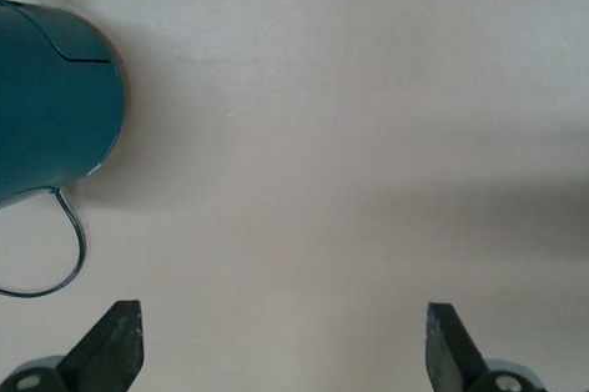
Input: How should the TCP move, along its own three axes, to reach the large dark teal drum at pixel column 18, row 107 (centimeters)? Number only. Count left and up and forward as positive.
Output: (24.9, 7.7, 26.2)
